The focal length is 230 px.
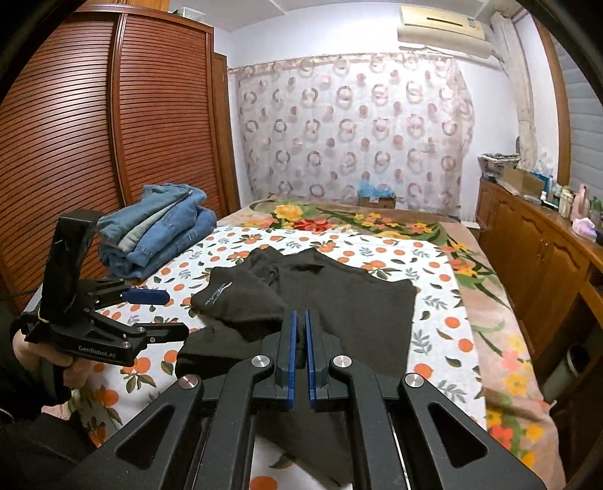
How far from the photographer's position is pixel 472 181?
5.272 feet

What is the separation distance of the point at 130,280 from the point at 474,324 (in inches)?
34.50

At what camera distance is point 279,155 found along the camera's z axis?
2.145m

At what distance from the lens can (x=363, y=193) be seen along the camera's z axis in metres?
1.904

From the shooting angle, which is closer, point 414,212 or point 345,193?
point 414,212

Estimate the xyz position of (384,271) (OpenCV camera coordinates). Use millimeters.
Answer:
(135, 20, 353)

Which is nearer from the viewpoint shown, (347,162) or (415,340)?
(415,340)

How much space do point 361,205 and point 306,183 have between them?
637 mm

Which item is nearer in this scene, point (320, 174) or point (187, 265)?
point (187, 265)

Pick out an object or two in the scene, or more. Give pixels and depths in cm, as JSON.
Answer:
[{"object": "black pants", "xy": [339, 301], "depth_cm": 29.2}, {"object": "bed", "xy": [433, 320], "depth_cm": 24.8}]

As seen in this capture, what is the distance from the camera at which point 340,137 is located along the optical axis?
187.9 centimetres

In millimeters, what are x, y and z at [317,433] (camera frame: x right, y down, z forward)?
(14, 138, 147)

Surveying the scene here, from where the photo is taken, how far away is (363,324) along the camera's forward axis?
25.3 cm

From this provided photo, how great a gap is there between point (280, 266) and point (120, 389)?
28.9cm

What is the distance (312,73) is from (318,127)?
560 mm

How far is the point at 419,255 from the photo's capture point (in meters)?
0.384

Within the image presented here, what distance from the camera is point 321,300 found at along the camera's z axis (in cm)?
29.4

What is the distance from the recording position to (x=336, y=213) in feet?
4.614
